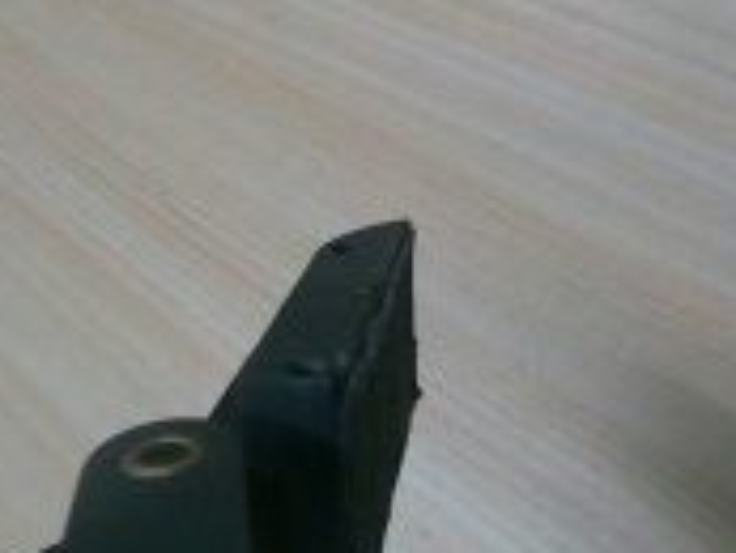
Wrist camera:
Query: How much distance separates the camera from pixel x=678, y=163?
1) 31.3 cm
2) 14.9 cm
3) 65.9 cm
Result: 2
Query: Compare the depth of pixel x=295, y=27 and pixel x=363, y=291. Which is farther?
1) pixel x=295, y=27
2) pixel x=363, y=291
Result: 1
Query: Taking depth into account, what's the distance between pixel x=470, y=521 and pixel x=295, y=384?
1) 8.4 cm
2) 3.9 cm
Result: 1
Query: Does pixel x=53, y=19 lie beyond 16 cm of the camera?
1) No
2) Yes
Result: 2
